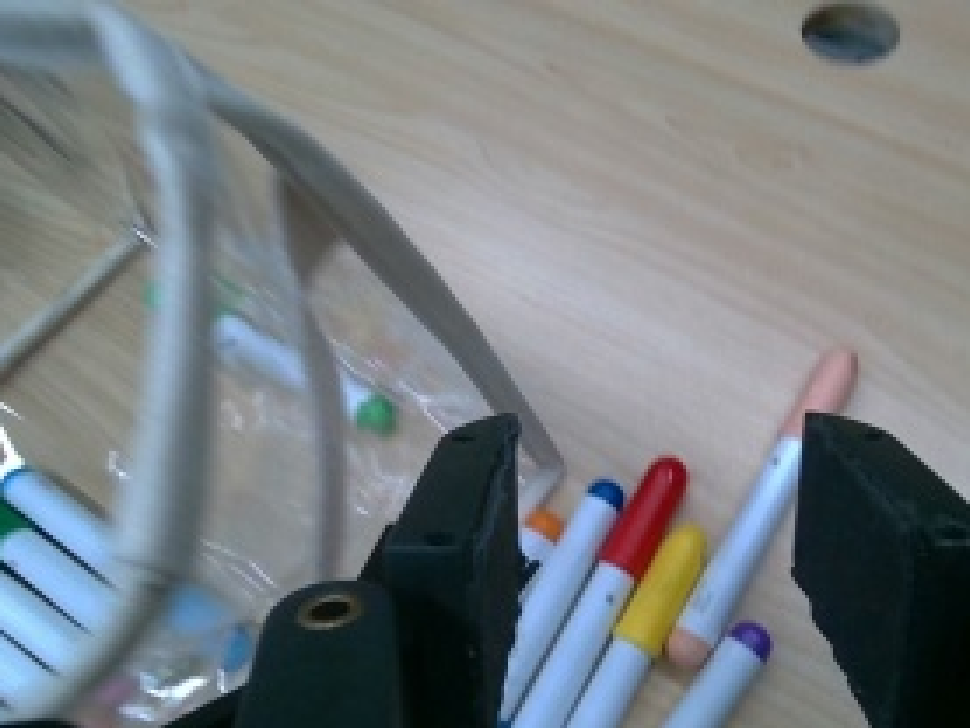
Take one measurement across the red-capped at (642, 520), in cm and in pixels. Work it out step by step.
Physical size ~ 4.2 cm
Edge pixels: (621, 564), (672, 460)
Size in the image = sqrt((672 - 621)**2 + (564 - 460)**2) = 116 px
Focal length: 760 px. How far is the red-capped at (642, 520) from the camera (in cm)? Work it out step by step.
Depth = focal length * physical size / size in the image = 760 * 4.2 / 116 = 27.5 cm
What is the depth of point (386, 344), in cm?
32.6
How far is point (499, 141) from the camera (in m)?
0.374
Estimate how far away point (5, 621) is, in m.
0.268
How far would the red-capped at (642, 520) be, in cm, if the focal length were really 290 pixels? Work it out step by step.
Depth = focal length * physical size / size in the image = 290 * 4.2 / 116 = 10.5 cm
